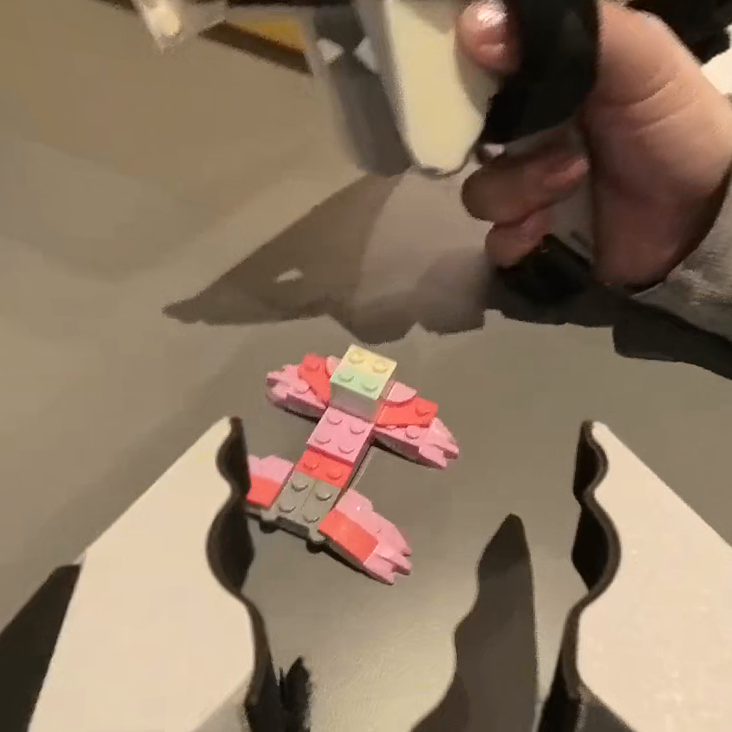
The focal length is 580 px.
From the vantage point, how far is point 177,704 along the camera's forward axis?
64 millimetres

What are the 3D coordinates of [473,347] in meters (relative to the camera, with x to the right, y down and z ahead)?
(0.044, -0.003, 0.229)

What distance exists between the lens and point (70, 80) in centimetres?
32.4

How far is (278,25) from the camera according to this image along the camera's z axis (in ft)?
1.115

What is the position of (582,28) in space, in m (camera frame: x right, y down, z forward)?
(0.055, -0.078, 0.157)

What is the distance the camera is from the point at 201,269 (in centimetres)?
24.9

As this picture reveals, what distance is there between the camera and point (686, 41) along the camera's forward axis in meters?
0.229

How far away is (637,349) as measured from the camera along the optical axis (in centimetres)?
23.1

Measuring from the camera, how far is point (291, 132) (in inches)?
12.14

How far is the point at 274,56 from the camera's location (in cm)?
34.8

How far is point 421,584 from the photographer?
0.168 m

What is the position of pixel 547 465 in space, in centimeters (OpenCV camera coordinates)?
(6.5, 3.7, 19.6)
